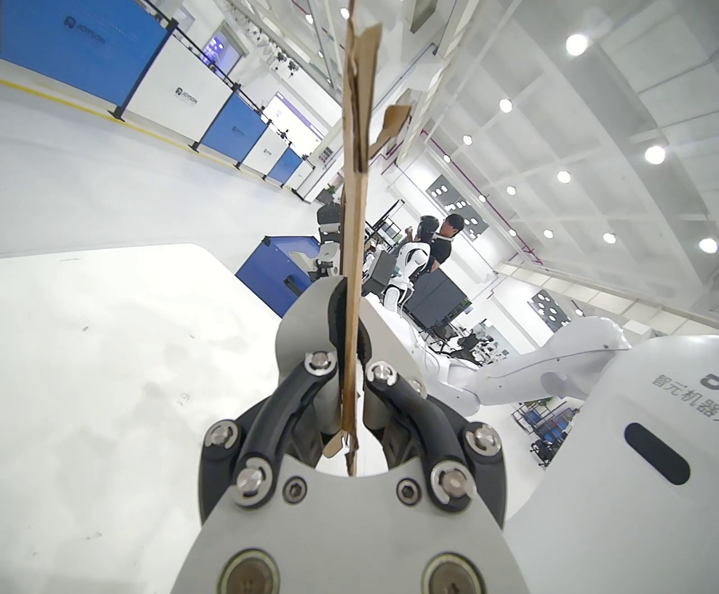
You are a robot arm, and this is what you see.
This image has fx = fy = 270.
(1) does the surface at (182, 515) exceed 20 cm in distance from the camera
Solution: Yep
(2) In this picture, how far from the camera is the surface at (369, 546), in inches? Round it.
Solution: 2 in
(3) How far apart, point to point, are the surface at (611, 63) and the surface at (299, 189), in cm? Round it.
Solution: 603 cm
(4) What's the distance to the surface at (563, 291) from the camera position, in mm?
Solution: 6099 mm
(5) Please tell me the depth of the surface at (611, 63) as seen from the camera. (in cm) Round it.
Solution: 334 cm
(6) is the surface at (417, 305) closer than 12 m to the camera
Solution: Yep
